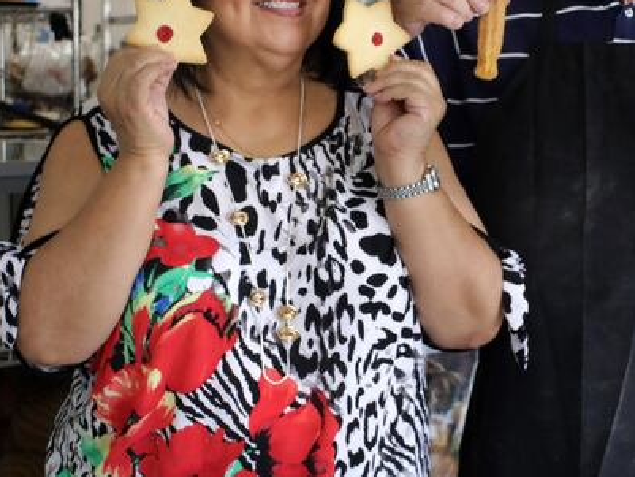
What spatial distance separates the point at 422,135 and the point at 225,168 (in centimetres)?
23

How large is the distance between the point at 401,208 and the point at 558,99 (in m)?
0.43

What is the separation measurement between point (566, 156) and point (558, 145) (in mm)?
19

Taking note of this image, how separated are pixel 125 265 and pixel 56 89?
4.22 meters

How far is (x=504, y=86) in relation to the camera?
2088 mm

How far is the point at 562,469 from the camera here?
6.49 feet

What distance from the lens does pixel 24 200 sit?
5.77 feet

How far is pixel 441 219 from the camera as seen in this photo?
1690 millimetres

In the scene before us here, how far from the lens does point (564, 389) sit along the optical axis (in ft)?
6.46

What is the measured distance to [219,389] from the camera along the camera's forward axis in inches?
65.1

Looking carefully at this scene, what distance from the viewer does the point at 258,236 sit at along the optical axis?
171 cm

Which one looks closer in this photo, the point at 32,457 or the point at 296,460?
the point at 296,460

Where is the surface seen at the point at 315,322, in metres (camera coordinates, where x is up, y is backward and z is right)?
(-0.09, -1.70, 0.00)

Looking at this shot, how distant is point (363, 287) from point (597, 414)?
440mm

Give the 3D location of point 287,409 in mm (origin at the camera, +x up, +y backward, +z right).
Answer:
(-187, -1665, -32)

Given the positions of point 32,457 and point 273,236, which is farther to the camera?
point 32,457

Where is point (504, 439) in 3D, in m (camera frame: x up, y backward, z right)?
(-0.27, -2.02, 0.25)

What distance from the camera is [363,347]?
1.70 metres

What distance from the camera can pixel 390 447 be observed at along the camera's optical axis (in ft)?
5.70

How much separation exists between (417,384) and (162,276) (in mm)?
337
